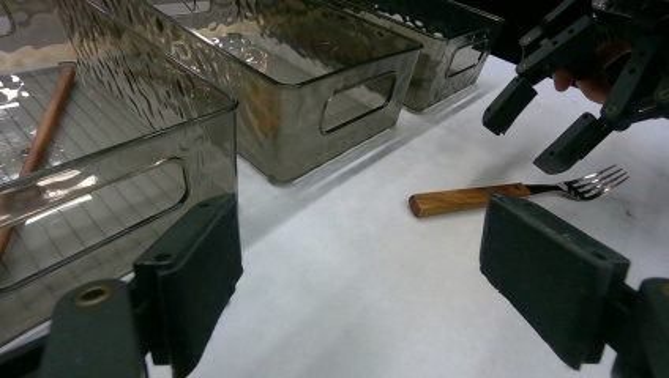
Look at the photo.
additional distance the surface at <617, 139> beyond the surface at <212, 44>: 0.164 m.
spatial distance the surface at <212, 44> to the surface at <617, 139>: 0.428 m.
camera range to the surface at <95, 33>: 0.258 m.
